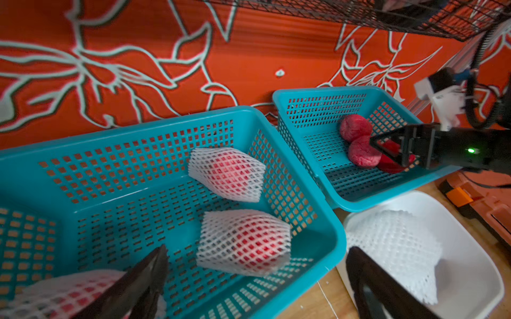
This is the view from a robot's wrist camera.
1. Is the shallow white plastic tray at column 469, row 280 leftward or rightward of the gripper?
Right.
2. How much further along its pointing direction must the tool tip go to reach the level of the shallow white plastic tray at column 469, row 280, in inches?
4.5 in.
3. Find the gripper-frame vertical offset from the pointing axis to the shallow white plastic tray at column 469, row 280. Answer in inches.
Down: 8.9 in.
